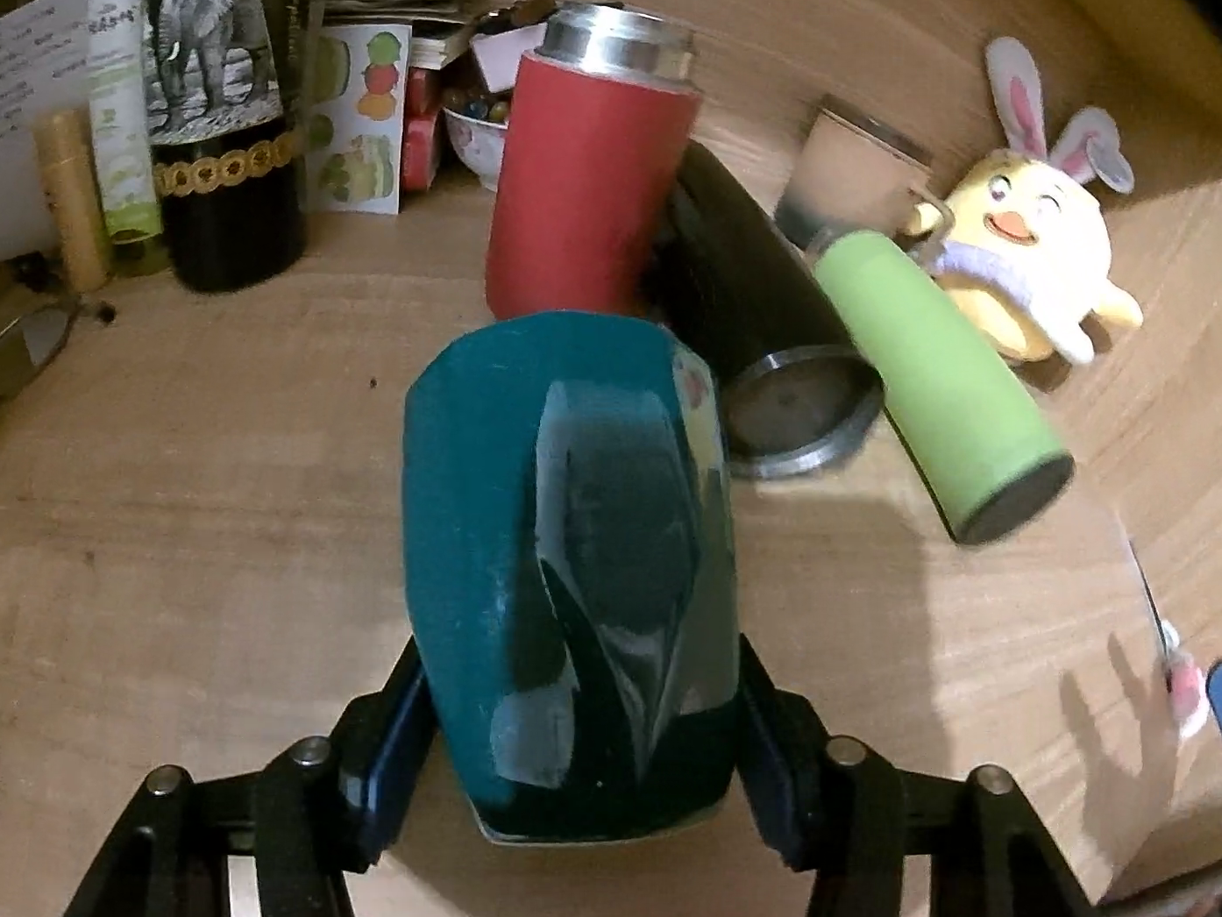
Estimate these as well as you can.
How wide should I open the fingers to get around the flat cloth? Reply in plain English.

I can't spot any flat cloth.

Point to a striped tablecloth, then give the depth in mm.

I don't see any striped tablecloth in this image.

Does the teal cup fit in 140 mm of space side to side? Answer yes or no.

yes

